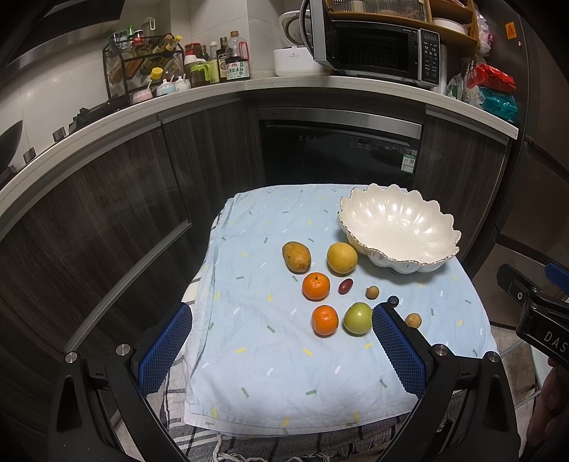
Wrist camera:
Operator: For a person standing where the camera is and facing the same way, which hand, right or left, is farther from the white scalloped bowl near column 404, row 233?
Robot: left
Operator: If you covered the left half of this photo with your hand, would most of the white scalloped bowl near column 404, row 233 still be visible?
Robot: yes
